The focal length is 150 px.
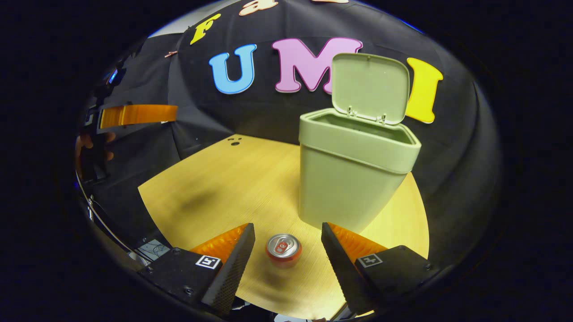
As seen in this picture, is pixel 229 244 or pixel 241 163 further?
pixel 241 163

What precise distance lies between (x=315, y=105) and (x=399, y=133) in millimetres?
366

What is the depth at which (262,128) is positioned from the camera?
0.752 metres

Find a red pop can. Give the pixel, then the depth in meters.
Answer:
(283, 249), 0.166 meters

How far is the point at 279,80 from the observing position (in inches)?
19.33

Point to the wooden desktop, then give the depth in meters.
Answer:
[233,179], 0.528 meters

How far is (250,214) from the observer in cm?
37.9

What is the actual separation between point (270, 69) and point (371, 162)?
1.864 ft

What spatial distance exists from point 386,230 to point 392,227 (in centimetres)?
2.8

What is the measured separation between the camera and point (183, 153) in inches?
30.42

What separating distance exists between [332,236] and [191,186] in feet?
1.838

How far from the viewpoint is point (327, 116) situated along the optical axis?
315 mm

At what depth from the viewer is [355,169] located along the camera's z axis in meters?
0.193

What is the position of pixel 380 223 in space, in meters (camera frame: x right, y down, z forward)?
(0.263, 0.184, 0.309)

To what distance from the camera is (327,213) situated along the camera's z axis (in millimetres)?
282

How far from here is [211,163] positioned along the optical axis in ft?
2.056

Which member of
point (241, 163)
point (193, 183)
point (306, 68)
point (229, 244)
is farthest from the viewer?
point (241, 163)

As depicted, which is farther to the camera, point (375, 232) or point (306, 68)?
point (306, 68)

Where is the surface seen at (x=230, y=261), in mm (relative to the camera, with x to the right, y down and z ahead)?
(-39, 73, 69)

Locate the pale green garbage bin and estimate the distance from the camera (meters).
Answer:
(349,179), 0.208 meters
